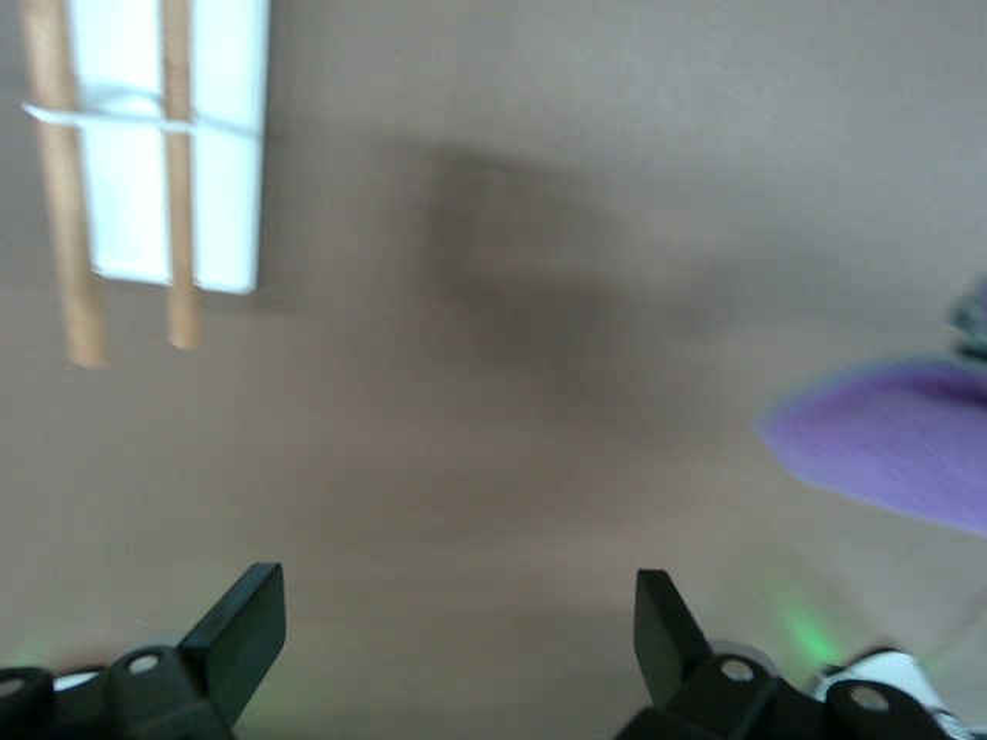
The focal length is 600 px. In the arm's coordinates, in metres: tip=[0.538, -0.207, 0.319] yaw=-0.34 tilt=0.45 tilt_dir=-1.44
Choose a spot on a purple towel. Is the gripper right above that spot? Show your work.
Purple towel: pixel (889, 435)
Spot straight below the gripper: (387, 262)
Offset right in the picture ≈ 0.210 m
Offset up in the picture ≈ -0.024 m
Picture right, in the arm's axes = (cos(yaw), sin(yaw)) = (cos(-0.34), sin(-0.34)) = (0.943, -0.333)
Picture up, in the arm's axes = (-sin(yaw), cos(yaw)) = (0.333, 0.943)
Move = offset right * picture right + offset up * picture up = 0.210 * (0.943, -0.333) + (-0.024) * (0.333, 0.943) = (0.190, -0.093) m
Target = tip + move = (0.538, -0.207) + (0.190, -0.093) = (0.728, -0.300) m
Distance to move = sqrt(0.190^2 + (-0.093)^2) = 0.212 m
Lined up (within 0.02 m)? 0.212 >= 0.02, so no
